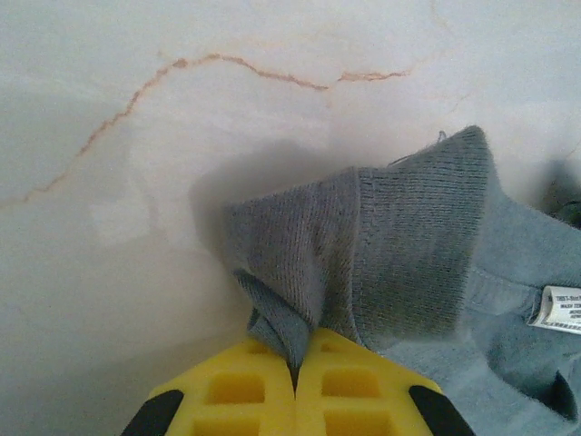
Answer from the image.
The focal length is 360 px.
Operator: Camera distance of pixel (152, 349)? Give it in mm.
Robot: ~77 mm
Operator: Is the white neck tag located at (556, 310) nearer the camera than pixel (301, 328), or is it the reverse?
Robot: Pixel (301, 328)
Operator: Which sits in front relative to the camera, pixel (508, 224) or pixel (265, 374)?
Robot: Pixel (265, 374)
Operator: How far from the camera would you say pixel (246, 71) is? Give it in mm.
Robot: ~80 mm
Operator: pixel (502, 400) vs pixel (52, 128), which is further away
Robot: Pixel (502, 400)
Operator: Straight-line distance, pixel (508, 224) to the white neck tag located at (556, 310)? Give it in mm.
Robot: ~37 mm
